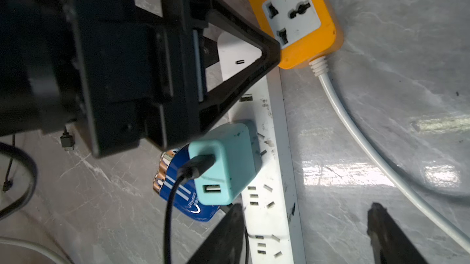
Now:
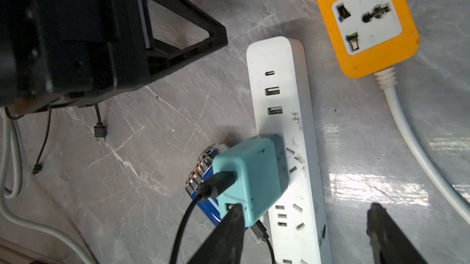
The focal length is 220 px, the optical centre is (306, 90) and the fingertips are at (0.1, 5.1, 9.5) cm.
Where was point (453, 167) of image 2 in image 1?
[383, 140]
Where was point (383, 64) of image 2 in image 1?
[309, 54]
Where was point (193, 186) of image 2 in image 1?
[160, 185]
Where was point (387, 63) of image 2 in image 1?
[312, 54]
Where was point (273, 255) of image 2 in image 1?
[246, 231]
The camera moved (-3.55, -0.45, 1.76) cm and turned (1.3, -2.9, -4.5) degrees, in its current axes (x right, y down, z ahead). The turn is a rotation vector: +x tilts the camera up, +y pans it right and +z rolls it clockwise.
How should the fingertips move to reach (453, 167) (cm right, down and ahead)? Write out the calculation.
Match in image 1: (383, 140)
Lens distortion: small
Without the rotation = (383, 140) rotated by (-1.3, 2.9, 4.5) degrees = (392, 153)
Shift in x = 392 − 453 = -61 px
Pixels from centre = 392 − 306 = 86 px
Depth = (focal length × move right − pixels from centre × move ahead) / shift = (220 × (-3.55) − 86 × 1.76) / (-61) = (-781 − 151.36) / (-61) = -932.36 / (-61) = 15.3 cm
Right of the camera ≈ 10.2 cm
Down from the camera ≈ 5.0 cm
Offset = (right, down, depth) − fingertips = (10.2, 5.0, 15.3) − (0.1, 5.1, 9.5) = (10.1, -0.1, 5.8) cm
Between the fingers? no
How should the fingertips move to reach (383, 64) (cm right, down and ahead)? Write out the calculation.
Match in image 1: (309, 54)
Lens distortion: small
Without the rotation = (309, 54) rotated by (-1.3, 2.9, 4.5) degrees = (323, 60)
Shift in x = 323 − 383 = -60 px
Pixels from centre = 323 − 306 = 17 px
Depth = (focal length × move right − pixels from centre × move ahead) / shift = (220 × (-3.55) − 17 × 1.76) / (-60) = (-781 − 29.92) / (-60) = -810.92 / (-60) = 13.5 cm
Right of the camera = (x − centre x) × depth / focal length = (383 − 306) × 13.5 / 220 = 4.7 cm
Down from the camera = (y − centre y) × depth / focal length = (64 − 90) × 13.5 / 220 = -1.6 cm
Offset = (right, down, depth) − fingertips = (4.7, -1.6, 13.5) − (0.1, 5.1, 9.5) = (4.6, -6.7, 4.0) cm
Between the fingers? no
